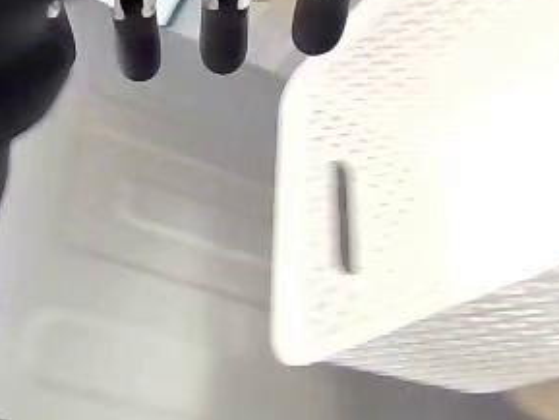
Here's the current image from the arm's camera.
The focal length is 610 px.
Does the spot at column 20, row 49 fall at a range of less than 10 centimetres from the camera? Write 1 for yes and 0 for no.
1
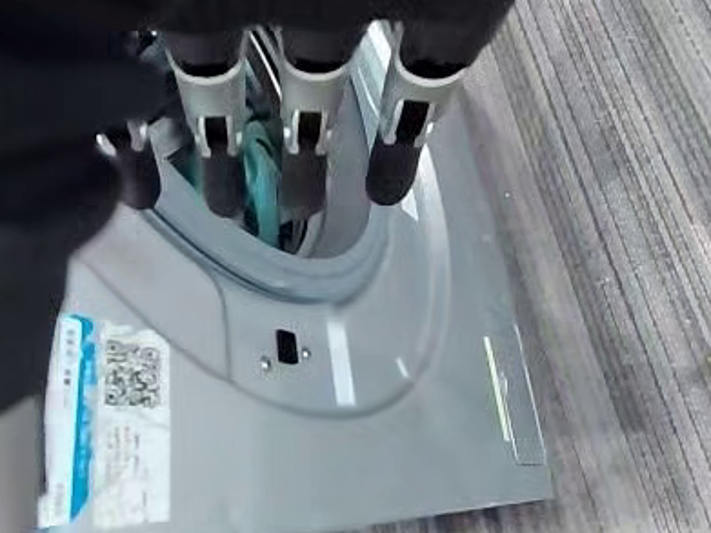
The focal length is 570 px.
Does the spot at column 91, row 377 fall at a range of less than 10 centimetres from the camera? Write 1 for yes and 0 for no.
0
